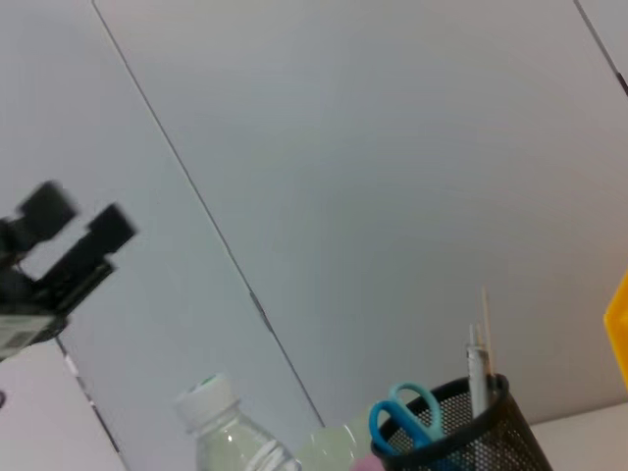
- With the blue scissors at column 407, row 417 as zero, what's the depth of point column 209, row 15? Use a full sentence.
- The extra depth of point column 209, row 15 over the blue scissors at column 407, row 417 is 0.238m.
- Distance from camera: which is greater, point column 372, row 17 or point column 55, row 105? Use a full sentence.
- When point column 372, row 17 and point column 55, row 105 are compared by camera distance, the farther is point column 55, row 105.
- Tell me the distance from the viewpoint to point column 420, row 207. Use a full sentence.
- The camera is separated from point column 420, row 207 by 0.506m.
- What's the distance from my viewpoint to point column 253, row 197? Use a full sentence.
- Point column 253, row 197 appears at a camera distance of 0.600m.
- Could you work out the distance between point column 599, row 364 and point column 209, row 15? Use a full sentence.
- The Euclidean distance from point column 599, row 364 to point column 209, row 15 measures 0.456m.
- What's nearer the camera in this picture, point column 599, row 364 or point column 110, row 119? Use a full sentence.
- Of point column 599, row 364 and point column 110, row 119, the shallower in depth is point column 599, row 364.
- Now find how far the blue scissors at column 407, row 417 is from point column 110, row 119. Use a full sentence.
- The straight-line distance between point column 110, row 119 and the blue scissors at column 407, row 417 is 0.511m.
- Give the 3D distance separating point column 372, row 17 and point column 55, row 105. Use a full sentence.
- Between point column 372, row 17 and point column 55, row 105, the distance is 0.437m.
